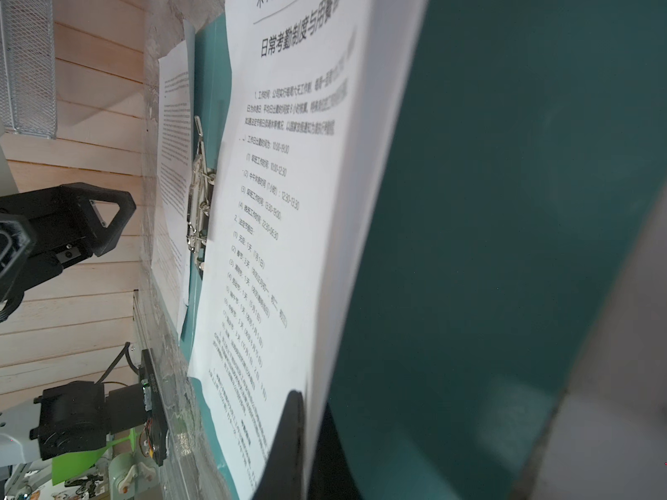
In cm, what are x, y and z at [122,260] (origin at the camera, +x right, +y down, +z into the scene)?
(-52.0, 2.4, 62.9)

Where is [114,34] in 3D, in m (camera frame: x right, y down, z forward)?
(-0.435, -0.402, 0.497)

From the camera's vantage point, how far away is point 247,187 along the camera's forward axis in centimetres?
15.7

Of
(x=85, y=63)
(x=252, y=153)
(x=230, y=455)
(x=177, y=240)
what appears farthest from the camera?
(x=85, y=63)

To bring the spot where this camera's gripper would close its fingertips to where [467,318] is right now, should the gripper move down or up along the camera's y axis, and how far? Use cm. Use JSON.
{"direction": "up", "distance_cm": 3.2}

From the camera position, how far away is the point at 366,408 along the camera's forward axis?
10.8 centimetres

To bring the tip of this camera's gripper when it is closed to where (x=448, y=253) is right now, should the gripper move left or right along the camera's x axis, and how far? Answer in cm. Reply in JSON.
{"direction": "right", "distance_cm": 4.5}

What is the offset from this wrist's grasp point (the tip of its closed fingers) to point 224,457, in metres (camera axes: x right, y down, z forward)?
(-0.068, 0.097, 0.108)

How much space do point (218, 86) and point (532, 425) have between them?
0.24 meters

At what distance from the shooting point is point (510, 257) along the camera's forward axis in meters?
0.07

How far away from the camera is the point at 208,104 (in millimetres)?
217

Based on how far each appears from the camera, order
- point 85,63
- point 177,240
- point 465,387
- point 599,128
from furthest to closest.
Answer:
1. point 85,63
2. point 177,240
3. point 465,387
4. point 599,128

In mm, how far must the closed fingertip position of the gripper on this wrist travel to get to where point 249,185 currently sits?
109

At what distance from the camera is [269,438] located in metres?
0.15

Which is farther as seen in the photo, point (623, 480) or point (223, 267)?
point (223, 267)

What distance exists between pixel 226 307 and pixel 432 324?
146 mm

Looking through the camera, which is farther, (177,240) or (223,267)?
(177,240)

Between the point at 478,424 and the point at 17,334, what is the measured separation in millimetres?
875

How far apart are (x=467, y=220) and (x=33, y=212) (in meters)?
0.31

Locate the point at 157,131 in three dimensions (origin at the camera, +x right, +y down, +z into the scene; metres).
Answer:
(-0.273, -0.173, 0.400)

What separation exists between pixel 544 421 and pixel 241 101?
185 mm

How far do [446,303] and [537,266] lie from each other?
0.02 meters

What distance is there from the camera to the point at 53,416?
0.34 meters

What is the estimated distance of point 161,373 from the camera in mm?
415

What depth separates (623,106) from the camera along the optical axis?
0.193 feet

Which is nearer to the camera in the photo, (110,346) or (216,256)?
(216,256)

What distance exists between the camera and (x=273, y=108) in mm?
131
